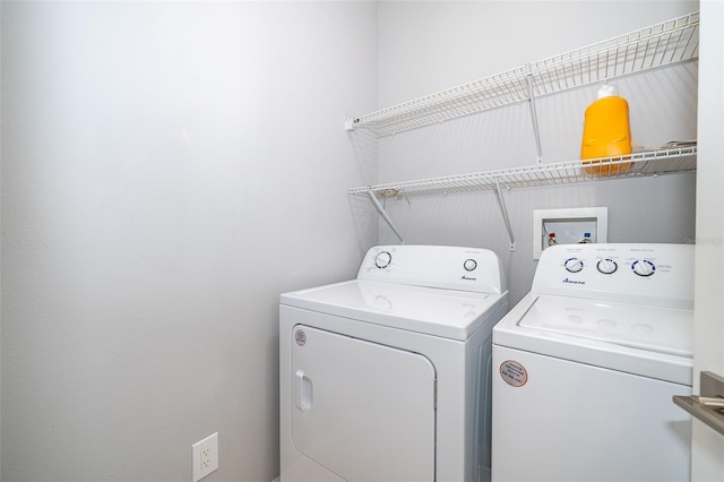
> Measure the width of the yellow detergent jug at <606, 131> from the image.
0.14 m
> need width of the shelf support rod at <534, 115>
0.02 m
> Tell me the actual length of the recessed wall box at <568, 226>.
0.26 m
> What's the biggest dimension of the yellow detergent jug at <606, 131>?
0.27 m
